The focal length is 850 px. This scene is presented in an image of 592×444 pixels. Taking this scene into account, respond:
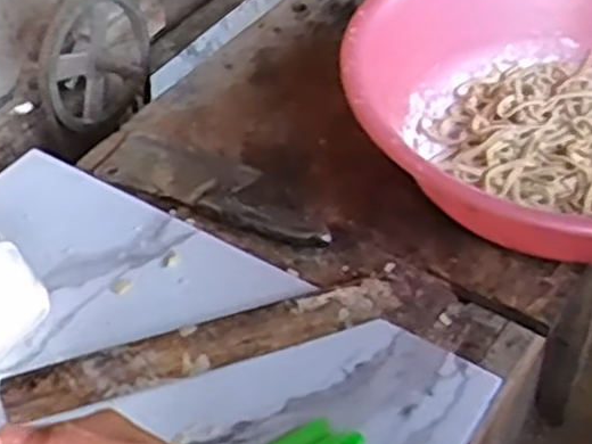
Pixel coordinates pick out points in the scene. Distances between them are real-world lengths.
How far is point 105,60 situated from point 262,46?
29.4 centimetres

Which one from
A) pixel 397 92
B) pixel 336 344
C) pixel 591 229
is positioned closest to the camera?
pixel 591 229

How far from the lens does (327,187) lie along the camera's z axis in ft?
2.610

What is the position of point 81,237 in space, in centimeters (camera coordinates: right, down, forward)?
(-18.3, 1.3, 74.3)

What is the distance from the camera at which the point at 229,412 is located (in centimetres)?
61.9

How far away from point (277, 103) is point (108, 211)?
22.2cm

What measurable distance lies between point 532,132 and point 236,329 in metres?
0.347

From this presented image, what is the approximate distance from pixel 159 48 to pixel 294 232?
1.385 meters

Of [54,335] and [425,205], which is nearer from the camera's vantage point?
[54,335]

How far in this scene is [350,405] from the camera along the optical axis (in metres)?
0.615

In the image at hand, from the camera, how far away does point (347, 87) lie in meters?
0.712

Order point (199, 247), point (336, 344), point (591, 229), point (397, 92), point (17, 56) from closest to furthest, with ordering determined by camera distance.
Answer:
1. point (591, 229)
2. point (336, 344)
3. point (199, 247)
4. point (397, 92)
5. point (17, 56)

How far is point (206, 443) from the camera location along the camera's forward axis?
1.996ft

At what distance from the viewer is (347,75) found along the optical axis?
71.9 cm

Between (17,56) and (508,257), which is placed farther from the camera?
(17,56)

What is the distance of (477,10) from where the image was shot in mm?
865

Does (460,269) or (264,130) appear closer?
(460,269)

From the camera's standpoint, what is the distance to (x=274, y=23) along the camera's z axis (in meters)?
0.988

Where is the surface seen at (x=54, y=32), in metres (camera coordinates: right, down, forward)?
(-0.306, -0.241, 1.098)

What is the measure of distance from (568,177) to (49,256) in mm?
456

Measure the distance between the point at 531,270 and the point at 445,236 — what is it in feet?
0.260

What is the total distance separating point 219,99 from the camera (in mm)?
888

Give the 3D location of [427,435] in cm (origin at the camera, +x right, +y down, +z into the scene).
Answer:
(9.2, 14.9, 59.7)
